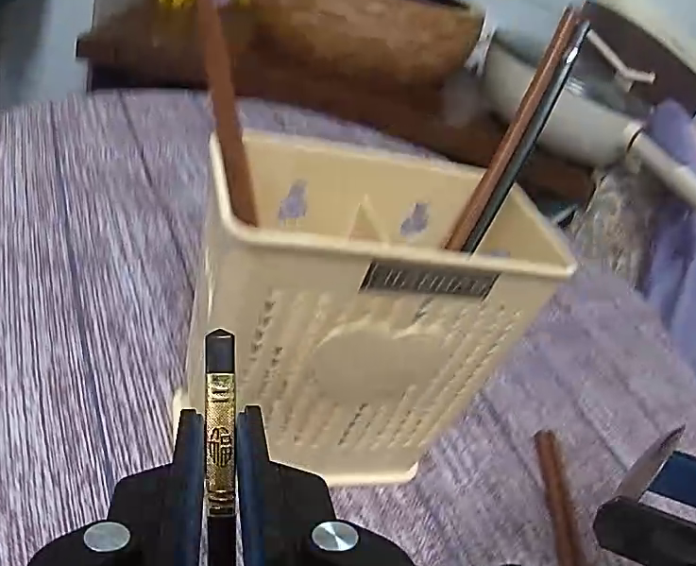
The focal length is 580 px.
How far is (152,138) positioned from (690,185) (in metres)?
0.692

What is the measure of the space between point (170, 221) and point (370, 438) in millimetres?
238

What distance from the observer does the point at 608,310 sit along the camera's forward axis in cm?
53.3

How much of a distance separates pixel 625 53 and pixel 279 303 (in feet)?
3.195

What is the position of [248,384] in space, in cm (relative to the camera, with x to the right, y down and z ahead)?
(-3.8, 3.9, 22.0)

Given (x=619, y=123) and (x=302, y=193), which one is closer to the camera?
(x=302, y=193)

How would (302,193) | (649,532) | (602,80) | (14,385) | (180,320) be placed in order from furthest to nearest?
(602,80) → (180,320) → (14,385) → (302,193) → (649,532)

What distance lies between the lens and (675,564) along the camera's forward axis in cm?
13.7

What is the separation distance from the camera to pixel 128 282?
355 mm

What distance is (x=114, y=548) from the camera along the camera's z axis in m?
0.068

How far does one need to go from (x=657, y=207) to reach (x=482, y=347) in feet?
2.369

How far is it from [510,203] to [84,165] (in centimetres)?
34.9

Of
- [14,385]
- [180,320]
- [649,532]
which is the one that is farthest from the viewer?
[180,320]

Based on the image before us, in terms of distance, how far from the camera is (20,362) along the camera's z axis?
279 mm

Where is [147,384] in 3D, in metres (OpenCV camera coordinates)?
(-0.108, 0.056, 0.301)

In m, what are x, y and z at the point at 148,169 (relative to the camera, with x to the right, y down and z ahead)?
(-0.167, -0.098, 0.466)

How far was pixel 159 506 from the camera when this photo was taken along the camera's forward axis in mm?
81

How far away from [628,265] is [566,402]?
0.548 m

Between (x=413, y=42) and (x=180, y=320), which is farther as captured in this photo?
(x=413, y=42)

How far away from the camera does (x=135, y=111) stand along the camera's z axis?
54.7cm

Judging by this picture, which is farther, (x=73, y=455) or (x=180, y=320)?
(x=180, y=320)

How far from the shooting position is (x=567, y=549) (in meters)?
0.300

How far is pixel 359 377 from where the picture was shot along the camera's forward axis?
231 millimetres
